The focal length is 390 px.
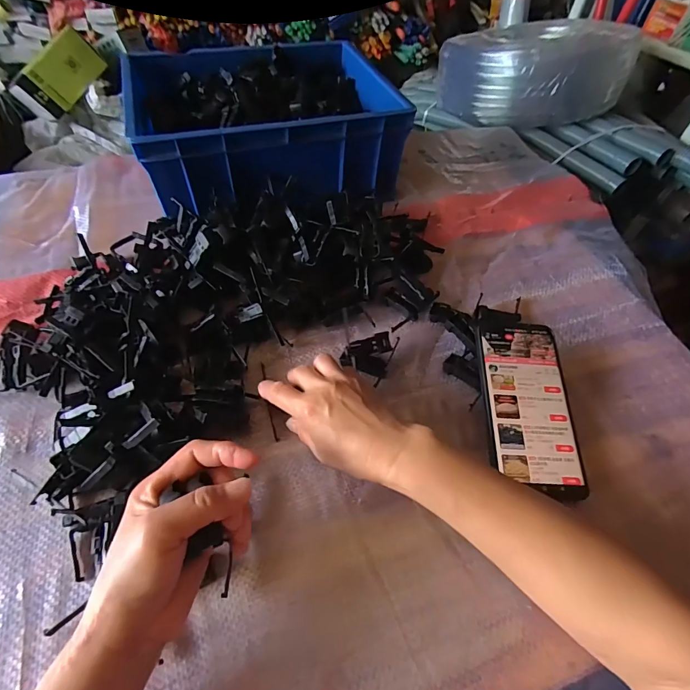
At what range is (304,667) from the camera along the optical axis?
0.253 meters

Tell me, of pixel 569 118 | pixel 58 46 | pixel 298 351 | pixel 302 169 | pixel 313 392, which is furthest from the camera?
pixel 58 46

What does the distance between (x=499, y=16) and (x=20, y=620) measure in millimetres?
2096

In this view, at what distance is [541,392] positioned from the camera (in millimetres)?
361

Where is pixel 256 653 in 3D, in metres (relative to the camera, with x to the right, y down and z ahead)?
(-0.059, 0.205, 0.258)

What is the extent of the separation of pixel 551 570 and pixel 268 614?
191 millimetres

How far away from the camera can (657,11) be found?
0.852 m

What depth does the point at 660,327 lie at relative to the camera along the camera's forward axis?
0.450 m

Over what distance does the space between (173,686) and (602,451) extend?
38.1 cm

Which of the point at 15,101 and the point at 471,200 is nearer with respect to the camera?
the point at 471,200

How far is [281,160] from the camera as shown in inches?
18.86

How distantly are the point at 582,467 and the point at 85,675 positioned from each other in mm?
368

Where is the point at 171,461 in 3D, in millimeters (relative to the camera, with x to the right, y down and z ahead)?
(-110, 74, 246)

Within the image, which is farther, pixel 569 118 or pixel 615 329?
pixel 569 118

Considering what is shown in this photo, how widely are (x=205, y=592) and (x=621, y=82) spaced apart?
987 millimetres

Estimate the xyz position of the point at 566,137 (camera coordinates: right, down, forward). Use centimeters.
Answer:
(41.3, -38.7, 72.4)

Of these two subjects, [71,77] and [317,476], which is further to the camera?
[71,77]

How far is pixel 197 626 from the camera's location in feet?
0.870

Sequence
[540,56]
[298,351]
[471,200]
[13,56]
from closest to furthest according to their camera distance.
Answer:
1. [298,351]
2. [471,200]
3. [540,56]
4. [13,56]

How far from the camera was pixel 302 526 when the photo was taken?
0.308m

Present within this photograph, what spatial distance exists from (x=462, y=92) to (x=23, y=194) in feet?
2.637

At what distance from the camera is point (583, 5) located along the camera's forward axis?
0.950 m

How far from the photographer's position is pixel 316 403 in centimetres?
29.6
